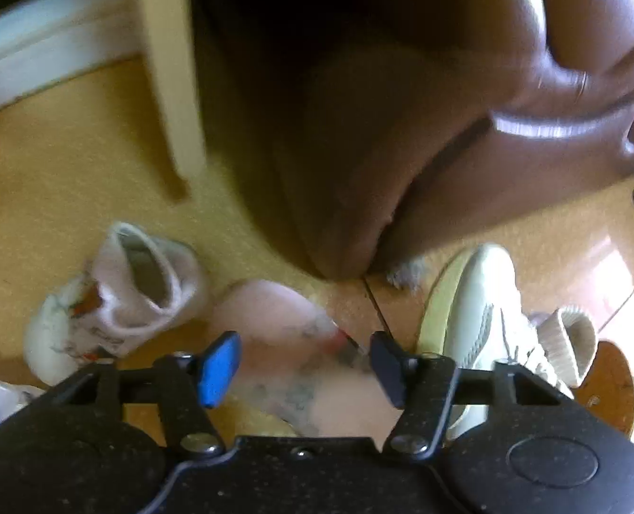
Q: Distance between the spot at pixel (217, 304) and the white sock shoe at pixel (113, 302) please
[metres] Just the number.
A: 0.068
Q: Who is nearer to the camera, the white sock shoe at pixel (113, 302) or the spot at pixel (160, 141)?
A: white sock shoe at pixel (113, 302)
Q: camera to the spot at pixel (218, 125) distance pls
[metres] Just the number.
A: 0.284
Q: From the camera, how far is the spot at pixel (228, 193) (metres)? Just the number.
A: 0.254
Q: What's farther from the viewpoint: the spot at pixel (99, 314) or the spot at pixel (217, 304)?
A: spot at pixel (217, 304)
Q: Who's closer to the camera, the spot at pixel (545, 462) or the spot at pixel (570, 209)?
A: spot at pixel (545, 462)
Q: I want to know how far the spot at pixel (160, 141) is from the spot at pixel (545, 462). [metres] Just the number.
A: 0.315
